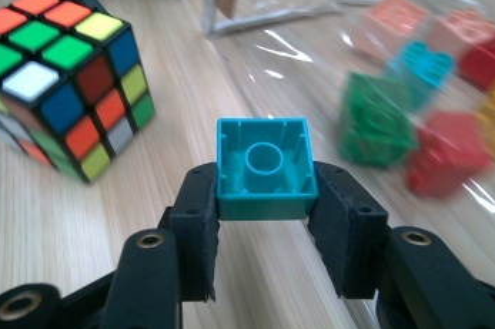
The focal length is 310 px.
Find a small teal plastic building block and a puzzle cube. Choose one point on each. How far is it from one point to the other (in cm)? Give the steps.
Small teal plastic building block: at (266, 175), depth ≈ 9.1 cm
Puzzle cube: at (40, 66), depth ≈ 11.6 cm
Difference across the image ≈ 9.2 cm
Depth difference = 11.6 - 9.1 = 2.5 cm
Straight-line distance = √(difference across the image² + depth difference²) = √(9.2² + 2.5²) = 9.5 cm
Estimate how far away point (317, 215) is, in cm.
9.0
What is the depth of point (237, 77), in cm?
20.0
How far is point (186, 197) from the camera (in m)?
0.079
